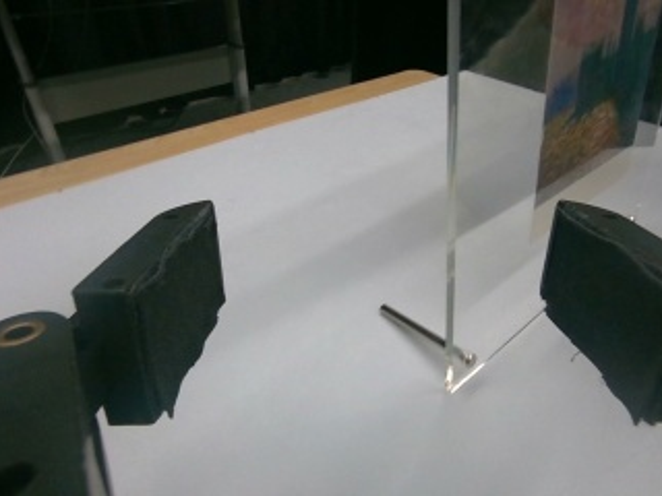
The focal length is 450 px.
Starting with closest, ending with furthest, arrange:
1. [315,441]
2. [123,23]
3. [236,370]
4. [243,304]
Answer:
[315,441], [236,370], [243,304], [123,23]

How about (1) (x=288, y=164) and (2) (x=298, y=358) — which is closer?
(2) (x=298, y=358)

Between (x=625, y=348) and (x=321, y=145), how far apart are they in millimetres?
438

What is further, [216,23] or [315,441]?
[216,23]

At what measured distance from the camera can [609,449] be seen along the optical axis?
213mm

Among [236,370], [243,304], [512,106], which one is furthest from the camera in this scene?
[243,304]

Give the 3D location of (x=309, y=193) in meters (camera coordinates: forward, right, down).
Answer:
(0.410, -0.019, -0.050)

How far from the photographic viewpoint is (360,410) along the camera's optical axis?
0.760ft

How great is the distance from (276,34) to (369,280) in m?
2.545

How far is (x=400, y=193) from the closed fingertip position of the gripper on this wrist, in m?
0.311

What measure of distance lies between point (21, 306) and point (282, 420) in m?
0.189

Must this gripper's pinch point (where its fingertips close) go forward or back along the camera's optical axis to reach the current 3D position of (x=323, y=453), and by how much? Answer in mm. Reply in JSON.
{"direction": "forward", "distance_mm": 107}

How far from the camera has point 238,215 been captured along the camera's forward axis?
14.88 inches

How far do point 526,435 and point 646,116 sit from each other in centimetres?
22.6

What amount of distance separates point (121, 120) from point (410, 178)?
2.095m

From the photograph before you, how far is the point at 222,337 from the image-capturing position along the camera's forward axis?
0.272 m

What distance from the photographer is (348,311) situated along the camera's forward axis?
0.289 metres

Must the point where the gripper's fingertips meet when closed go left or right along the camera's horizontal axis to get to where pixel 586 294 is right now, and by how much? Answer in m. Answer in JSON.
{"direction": "right", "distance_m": 0.042}

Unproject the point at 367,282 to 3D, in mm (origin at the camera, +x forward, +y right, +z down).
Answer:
(311, 26, 24)

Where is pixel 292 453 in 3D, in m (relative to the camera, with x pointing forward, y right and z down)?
(0.214, -0.018, 0.098)

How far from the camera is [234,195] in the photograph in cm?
40.5

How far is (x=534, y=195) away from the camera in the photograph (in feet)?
0.762

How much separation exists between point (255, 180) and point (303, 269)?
13.9cm

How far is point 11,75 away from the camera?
4.938 ft

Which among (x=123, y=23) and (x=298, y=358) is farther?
(x=123, y=23)

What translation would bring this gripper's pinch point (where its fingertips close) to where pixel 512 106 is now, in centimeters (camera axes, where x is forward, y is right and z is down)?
(8.5, 6.9, -5.8)

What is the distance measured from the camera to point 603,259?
0.085 m
